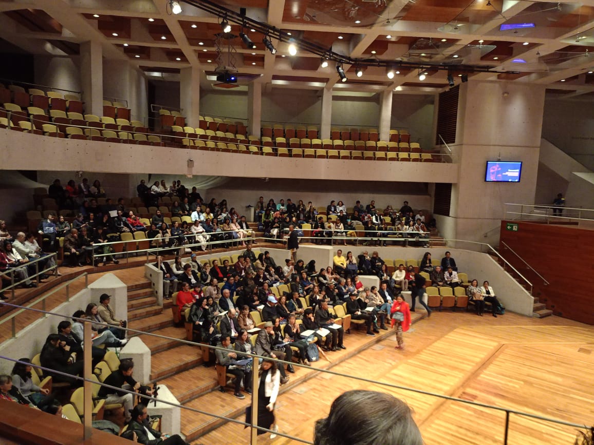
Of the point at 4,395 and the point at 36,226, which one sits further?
the point at 36,226

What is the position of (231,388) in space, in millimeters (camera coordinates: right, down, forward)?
(-1010, 2578, 6527)

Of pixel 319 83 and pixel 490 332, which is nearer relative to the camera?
pixel 490 332

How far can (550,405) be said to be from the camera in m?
6.75

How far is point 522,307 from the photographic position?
12.5m

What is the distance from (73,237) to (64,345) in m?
4.38

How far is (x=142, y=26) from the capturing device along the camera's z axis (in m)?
11.9

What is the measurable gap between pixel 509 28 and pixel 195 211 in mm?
9745

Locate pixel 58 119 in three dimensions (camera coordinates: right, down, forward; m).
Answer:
(-6.25, -2.70, 11.03)

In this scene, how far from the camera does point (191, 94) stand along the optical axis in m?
15.4

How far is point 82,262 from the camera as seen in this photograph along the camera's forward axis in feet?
29.7

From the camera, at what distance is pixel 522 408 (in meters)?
6.57

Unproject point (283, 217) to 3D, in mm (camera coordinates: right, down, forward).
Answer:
(-443, -156, 14195)

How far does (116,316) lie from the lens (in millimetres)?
7449

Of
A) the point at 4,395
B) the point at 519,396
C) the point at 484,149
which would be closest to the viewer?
the point at 4,395

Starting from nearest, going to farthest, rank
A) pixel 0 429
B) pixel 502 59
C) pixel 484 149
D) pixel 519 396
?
pixel 0 429 < pixel 519 396 < pixel 502 59 < pixel 484 149

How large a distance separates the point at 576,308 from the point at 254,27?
11749mm

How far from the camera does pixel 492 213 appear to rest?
15.9 m

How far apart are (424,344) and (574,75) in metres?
11.0

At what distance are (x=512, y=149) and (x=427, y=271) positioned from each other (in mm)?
6332

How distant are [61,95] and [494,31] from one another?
482 inches

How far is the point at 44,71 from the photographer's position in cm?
1455

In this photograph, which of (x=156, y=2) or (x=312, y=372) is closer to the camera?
(x=312, y=372)
